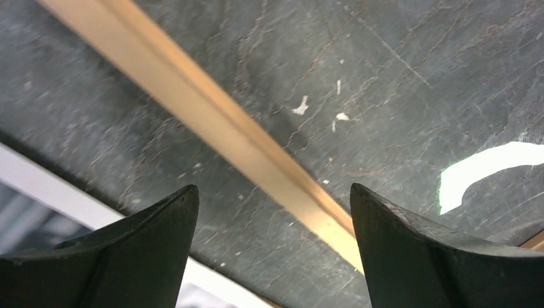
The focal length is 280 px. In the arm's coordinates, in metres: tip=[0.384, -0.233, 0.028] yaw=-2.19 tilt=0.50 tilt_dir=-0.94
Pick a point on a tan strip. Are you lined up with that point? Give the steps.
Tan strip: pixel (110, 22)
Going straight down, the gripper lands at: (270, 181)
Gap right in the picture ≈ -0.062 m
Gap up in the picture ≈ 0.082 m
Picture right, in the arm's axes = (cos(yaw), sin(yaw)) = (cos(-2.19), sin(-2.19)) = (-0.580, -0.814)
Picture up, in the arm's axes = (-sin(yaw), cos(yaw)) = (0.814, -0.580)
Move = gap right × picture right + gap up × picture up = -0.062 × (-0.580, -0.814) + 0.082 × (0.814, -0.580) = (0.103, 0.003) m
Goal = tip + move = (0.384, -0.233) + (0.103, 0.003) = (0.487, -0.230) m
Length of the move = √(0.103² + 0.003²) = 0.103 m
Lined up (within 0.02 m)? 0.103 ≥ 0.02, so no
